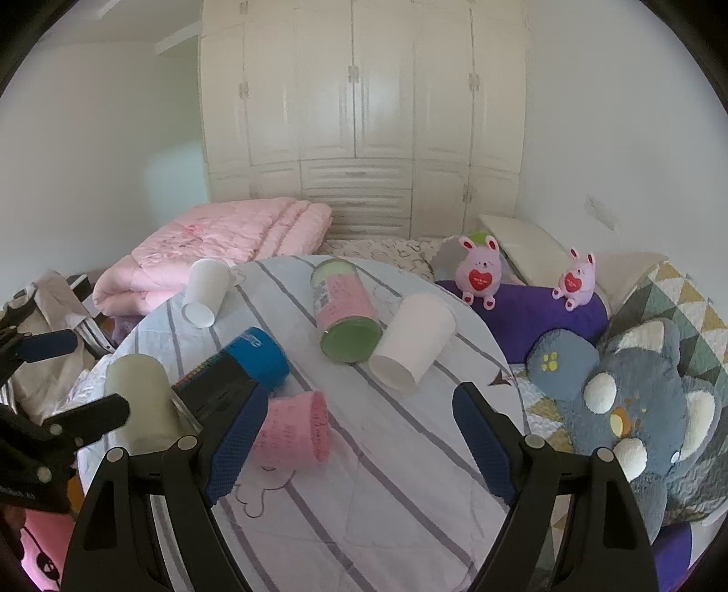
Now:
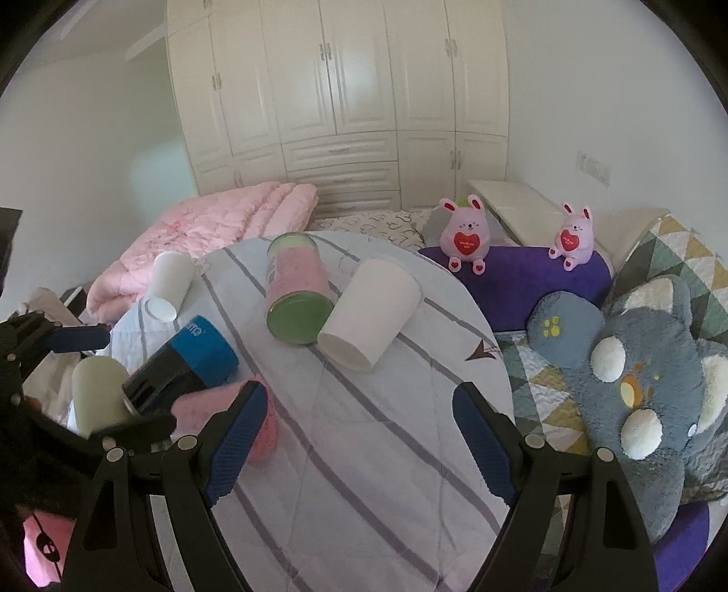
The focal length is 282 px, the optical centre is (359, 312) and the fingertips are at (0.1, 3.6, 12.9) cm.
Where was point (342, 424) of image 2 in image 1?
[389, 435]
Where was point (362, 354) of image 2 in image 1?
[412, 377]
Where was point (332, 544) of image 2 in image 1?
[384, 536]
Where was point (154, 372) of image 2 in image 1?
[211, 378]
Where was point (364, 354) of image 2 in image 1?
[413, 377]
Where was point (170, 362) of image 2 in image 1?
[228, 370]
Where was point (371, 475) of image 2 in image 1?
[416, 478]
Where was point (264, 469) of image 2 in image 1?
[319, 473]
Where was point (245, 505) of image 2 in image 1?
[300, 505]
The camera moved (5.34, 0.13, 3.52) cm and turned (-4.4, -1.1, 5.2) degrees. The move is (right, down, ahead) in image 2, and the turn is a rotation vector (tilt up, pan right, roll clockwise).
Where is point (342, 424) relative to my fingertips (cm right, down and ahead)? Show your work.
In image 1: (389, 435)
Lens distortion: too large to triangulate
Depth by eye ≈ 20.5 cm
Right of the camera ≈ -1.3 cm
Down from the camera ≈ 8.7 cm
From the fingertips = (right, down, depth) − fingertips = (-1.3, 8.7, 20.5) − (0.1, 3.6, 12.9) = (-1.4, 5.1, 7.6) cm
Between the fingers? no
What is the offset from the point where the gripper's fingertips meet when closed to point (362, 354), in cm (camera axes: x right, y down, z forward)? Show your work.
In image 1: (412, 377)
Lens distortion: small
With the camera's turn undone = (412, 377) rotated by (4.4, 1.1, -5.2) degrees = (421, 350)
Shift in x = 421 − 362 = 59 px
Pixels from centre = 421 − 359 = 62 px
Depth = (focal length × move right − pixels from centre × move ahead) / shift = (282 × 5.34 − 62 × 3.52) / 59 = (1505.88 − 218.24) / 59 = 1287.64 / 59 = 21.8 cm
Right of the camera = (x − centre x) × depth / focal length = (362 − 359) × 21.8 / 282 = 0.2 cm
Down from the camera = (y − centre y) × depth / focal length = (354 − 312) × 21.8 / 282 = 3.2 cm
From the fingertips = (right, down, depth) − fingertips = (0.2, 3.2, 21.8) − (0.1, 3.6, 12.9) = (0.1, -0.4, 8.9) cm
Between the fingers? no
